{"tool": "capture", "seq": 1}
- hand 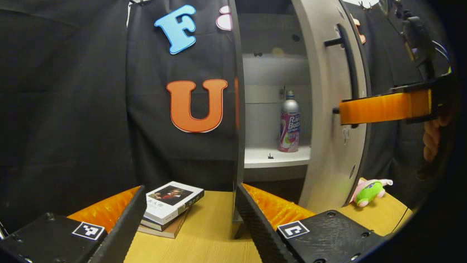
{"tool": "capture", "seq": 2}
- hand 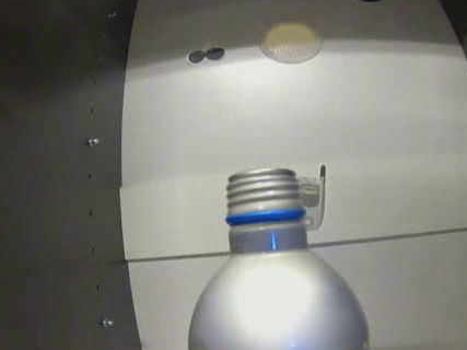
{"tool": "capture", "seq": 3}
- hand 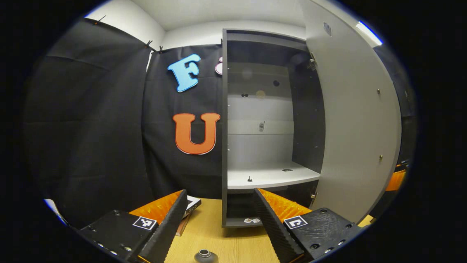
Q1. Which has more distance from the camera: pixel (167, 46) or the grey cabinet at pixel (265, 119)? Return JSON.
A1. {"estimate": "pixel (167, 46)"}

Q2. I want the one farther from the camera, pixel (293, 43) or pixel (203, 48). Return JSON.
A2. {"estimate": "pixel (203, 48)"}

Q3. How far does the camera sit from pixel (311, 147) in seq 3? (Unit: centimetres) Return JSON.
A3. {"estimate_cm": 23.8}

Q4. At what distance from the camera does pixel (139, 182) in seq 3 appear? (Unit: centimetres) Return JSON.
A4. {"estimate_cm": 35.1}

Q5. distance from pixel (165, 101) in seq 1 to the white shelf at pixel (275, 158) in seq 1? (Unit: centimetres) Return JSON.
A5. {"estimate_cm": 65.8}

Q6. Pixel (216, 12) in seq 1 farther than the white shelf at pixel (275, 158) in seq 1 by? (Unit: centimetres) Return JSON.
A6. {"estimate_cm": 29.8}

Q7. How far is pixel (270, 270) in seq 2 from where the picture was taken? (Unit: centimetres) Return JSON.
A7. {"estimate_cm": 10.3}

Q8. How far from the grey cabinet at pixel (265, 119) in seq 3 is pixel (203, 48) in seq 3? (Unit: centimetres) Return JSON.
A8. {"estimate_cm": 40.7}

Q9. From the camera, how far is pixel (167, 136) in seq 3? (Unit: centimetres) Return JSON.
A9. {"estimate_cm": 39.7}

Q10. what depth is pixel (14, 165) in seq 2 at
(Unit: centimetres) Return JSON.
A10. {"estimate_cm": 18.9}

